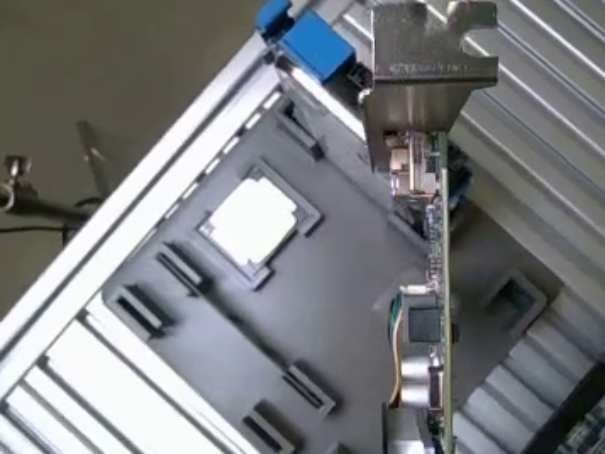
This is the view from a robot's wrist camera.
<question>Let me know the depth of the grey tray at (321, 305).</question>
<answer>42.3 cm</answer>
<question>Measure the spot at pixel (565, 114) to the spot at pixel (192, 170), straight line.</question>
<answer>24.6 cm</answer>
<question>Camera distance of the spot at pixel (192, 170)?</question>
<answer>44.7 cm</answer>
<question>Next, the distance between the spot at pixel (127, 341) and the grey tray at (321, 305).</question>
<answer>13.0 cm</answer>
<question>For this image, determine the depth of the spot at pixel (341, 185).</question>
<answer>42.9 cm</answer>
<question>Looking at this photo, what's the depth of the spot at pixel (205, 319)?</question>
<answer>42.9 cm</answer>
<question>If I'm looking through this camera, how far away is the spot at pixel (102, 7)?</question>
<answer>139.3 cm</answer>
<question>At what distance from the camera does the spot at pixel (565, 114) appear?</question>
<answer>42.4 cm</answer>
